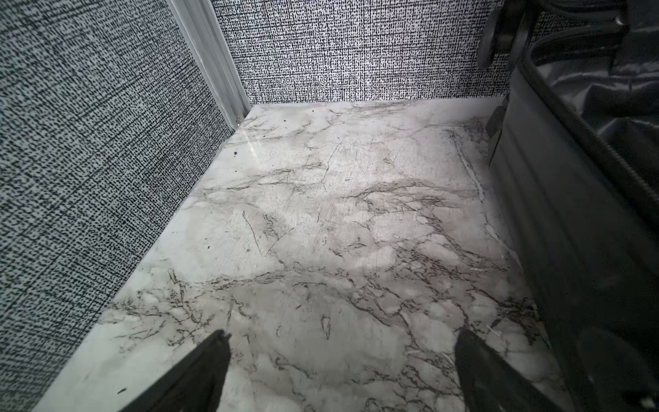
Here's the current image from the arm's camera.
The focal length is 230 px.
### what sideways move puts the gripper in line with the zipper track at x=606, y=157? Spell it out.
Right one hundred twenty-six millimetres.

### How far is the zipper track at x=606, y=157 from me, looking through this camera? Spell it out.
One hundred seven millimetres.

